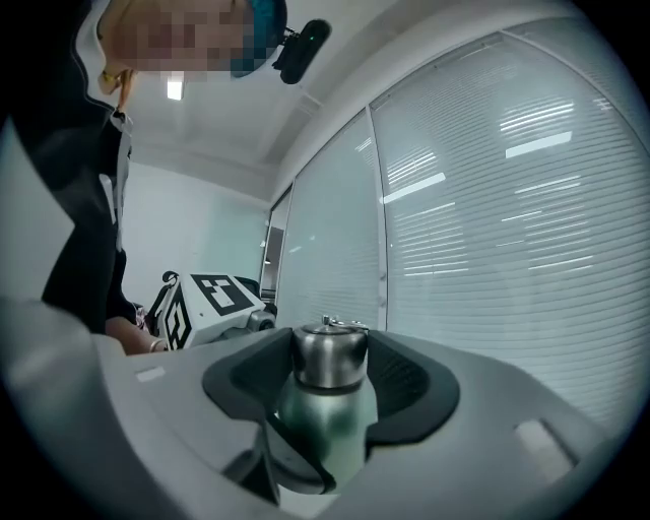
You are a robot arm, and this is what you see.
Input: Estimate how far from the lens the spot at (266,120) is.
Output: 1.79 m
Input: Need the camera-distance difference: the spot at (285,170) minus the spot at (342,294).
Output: 1.43 m
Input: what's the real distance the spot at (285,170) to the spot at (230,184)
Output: 0.96 m
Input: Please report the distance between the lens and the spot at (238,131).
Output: 1.93 m
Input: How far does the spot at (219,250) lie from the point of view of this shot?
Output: 1.92 m
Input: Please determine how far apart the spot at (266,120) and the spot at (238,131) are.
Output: 0.58 m
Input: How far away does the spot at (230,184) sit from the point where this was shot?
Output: 2.12 m
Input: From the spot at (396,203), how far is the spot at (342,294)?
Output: 0.47 m
